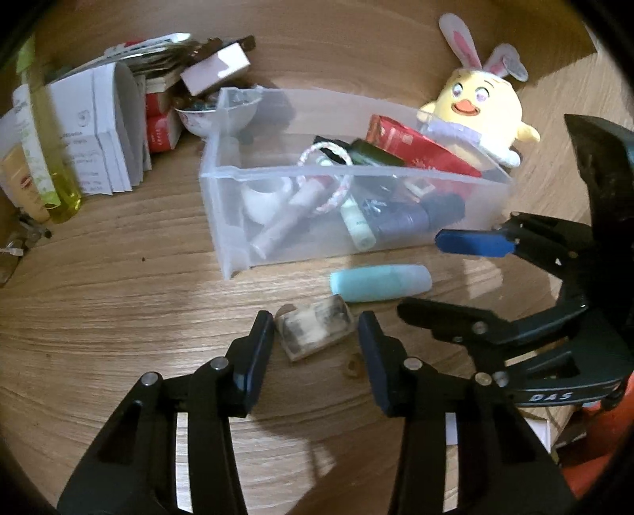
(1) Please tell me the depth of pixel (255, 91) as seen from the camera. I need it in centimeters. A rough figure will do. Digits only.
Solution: 19
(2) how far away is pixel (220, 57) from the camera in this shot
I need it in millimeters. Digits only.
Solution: 181
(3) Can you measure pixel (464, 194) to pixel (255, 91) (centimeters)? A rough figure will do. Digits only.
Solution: 20
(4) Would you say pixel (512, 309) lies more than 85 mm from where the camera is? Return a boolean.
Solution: True
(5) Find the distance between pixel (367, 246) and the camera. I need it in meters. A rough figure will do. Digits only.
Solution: 0.17
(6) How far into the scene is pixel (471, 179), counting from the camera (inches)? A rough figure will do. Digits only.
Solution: 5
